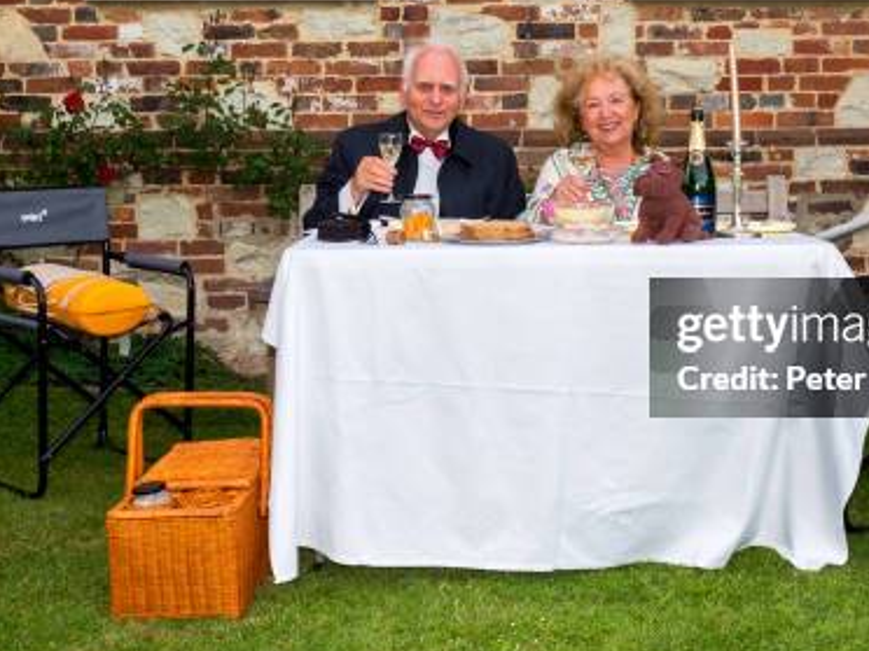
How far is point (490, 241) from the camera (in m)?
3.385
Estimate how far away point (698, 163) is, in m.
3.785
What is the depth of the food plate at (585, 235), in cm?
343.9
